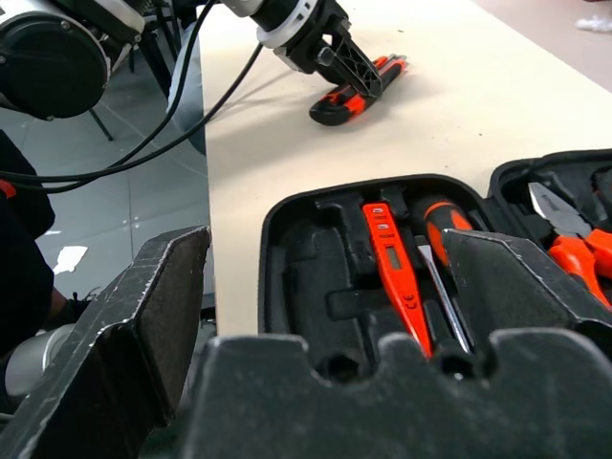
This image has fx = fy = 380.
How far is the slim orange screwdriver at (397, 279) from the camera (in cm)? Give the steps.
Real size ~ 1.9 cm
Opposite edges: (382, 283), (415, 275)
Apparent size = sqrt((415 - 382)**2 + (283 - 275)**2) = 34 px
Distance from the camera = focal length * real size / apparent size = 380 * 1.9 / 34 = 21.2 cm
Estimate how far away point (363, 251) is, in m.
0.227
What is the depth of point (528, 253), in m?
0.071
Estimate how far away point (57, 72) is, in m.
0.234
